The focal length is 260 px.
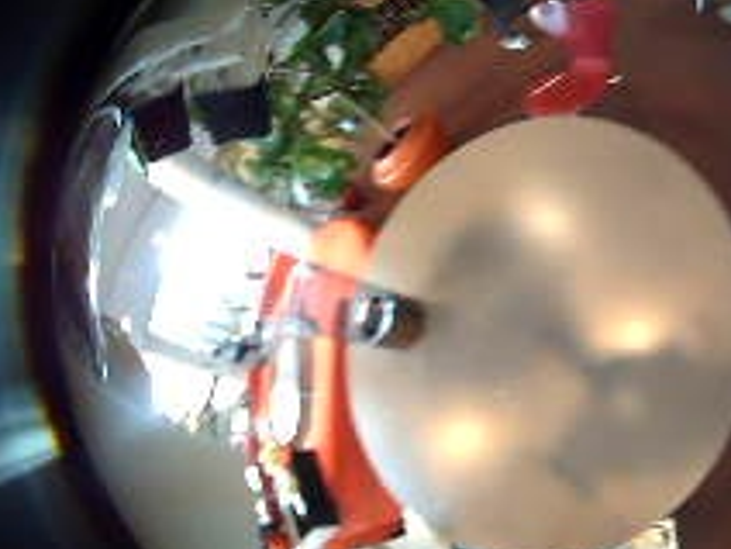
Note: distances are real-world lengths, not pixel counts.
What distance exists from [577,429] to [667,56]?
235.6 centimetres

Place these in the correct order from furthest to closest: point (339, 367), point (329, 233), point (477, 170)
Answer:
point (329, 233)
point (339, 367)
point (477, 170)

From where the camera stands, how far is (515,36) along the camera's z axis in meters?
1.95

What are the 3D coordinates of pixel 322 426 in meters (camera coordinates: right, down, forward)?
(-0.257, 0.659, 1.175)

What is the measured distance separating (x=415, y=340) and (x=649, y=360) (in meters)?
0.43

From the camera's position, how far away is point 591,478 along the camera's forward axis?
0.18 metres

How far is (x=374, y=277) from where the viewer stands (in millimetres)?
792

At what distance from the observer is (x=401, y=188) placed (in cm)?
191.6

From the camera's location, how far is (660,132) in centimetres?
58.5

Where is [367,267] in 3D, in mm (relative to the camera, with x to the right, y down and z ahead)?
(5, -21, 857)

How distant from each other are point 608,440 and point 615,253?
0.26 m

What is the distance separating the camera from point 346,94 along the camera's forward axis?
1.73 metres

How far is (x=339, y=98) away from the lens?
68.47 inches

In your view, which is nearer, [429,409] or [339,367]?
[429,409]

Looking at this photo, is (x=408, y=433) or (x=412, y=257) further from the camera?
(x=412, y=257)

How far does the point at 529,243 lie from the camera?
36.2 centimetres

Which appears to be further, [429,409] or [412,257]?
[412,257]

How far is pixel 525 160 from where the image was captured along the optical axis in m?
0.43

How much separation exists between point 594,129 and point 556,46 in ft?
8.66

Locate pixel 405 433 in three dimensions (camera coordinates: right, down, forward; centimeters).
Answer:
(5.0, 32.5, 50.7)

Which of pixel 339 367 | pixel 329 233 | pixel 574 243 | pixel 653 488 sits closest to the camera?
pixel 653 488

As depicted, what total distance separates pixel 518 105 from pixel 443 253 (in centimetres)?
195.1

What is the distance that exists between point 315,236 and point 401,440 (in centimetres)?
270.0
